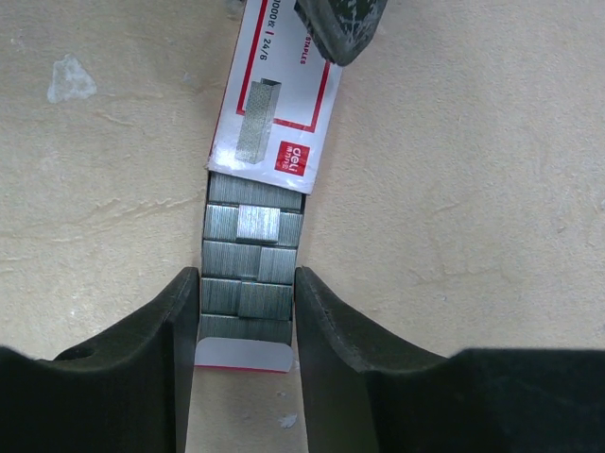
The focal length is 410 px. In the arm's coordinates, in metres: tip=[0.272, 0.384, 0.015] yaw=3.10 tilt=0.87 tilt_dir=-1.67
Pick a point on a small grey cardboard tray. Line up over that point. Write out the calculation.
Small grey cardboard tray: pixel (245, 354)
Going straight down, the gripper lands at: (247, 275)
Error right in the image ≈ -0.001 m
Error up in the image ≈ -0.028 m
Image right, in the arm's axes = (cos(yaw), sin(yaw)) = (cos(3.10), sin(3.10)) = (-0.999, 0.042)
Image up, in the arm's axes = (-sin(yaw), cos(yaw)) = (-0.042, -0.999)
Move = error right × image right + error up × image up = -0.001 × (-0.999, 0.042) + (-0.028) × (-0.042, -0.999) = (0.002, 0.028) m
Goal = tip + move = (0.272, 0.384) + (0.002, 0.028) = (0.274, 0.412) m
Distance to move = √(0.002² + 0.028²) = 0.028 m
Lined up before moving (within 0.02 m)? 0.028 ≥ 0.02, so no
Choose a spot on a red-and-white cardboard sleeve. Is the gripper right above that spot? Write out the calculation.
Red-and-white cardboard sleeve: pixel (273, 104)
Going straight down, the gripper lands at: (247, 275)
Error right in the image ≈ 0.008 m
Error up in the image ≈ 0.058 m
Image right, in the arm's axes = (cos(yaw), sin(yaw)) = (cos(3.10), sin(3.10)) = (-0.999, 0.042)
Image up, in the arm's axes = (-sin(yaw), cos(yaw)) = (-0.042, -0.999)
Move = error right × image right + error up × image up = 0.008 × (-0.999, 0.042) + 0.058 × (-0.042, -0.999) = (-0.010, -0.058) m
Goal = tip + move = (0.272, 0.384) + (-0.010, -0.058) = (0.262, 0.326) m
Distance to move = √((-0.010)² + (-0.058)²) = 0.059 m
Lined up (within 0.02 m)? 0.059 ≥ 0.02, so no
